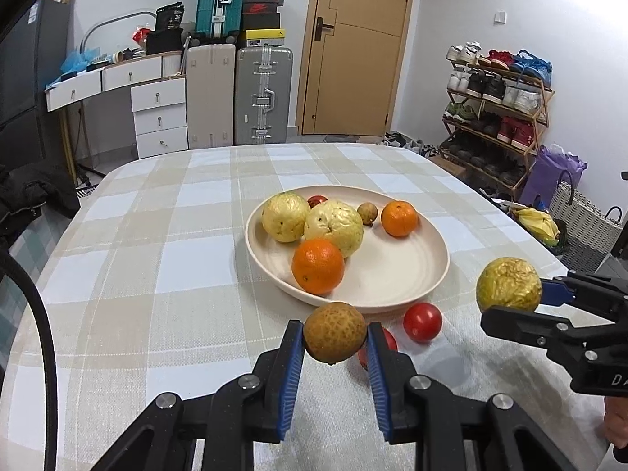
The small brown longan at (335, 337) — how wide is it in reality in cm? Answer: roughly 2.8 centimeters
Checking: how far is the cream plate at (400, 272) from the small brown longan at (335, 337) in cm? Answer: Around 21.4 centimeters, point to point.
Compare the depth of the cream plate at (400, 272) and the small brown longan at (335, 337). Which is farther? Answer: That's the cream plate.
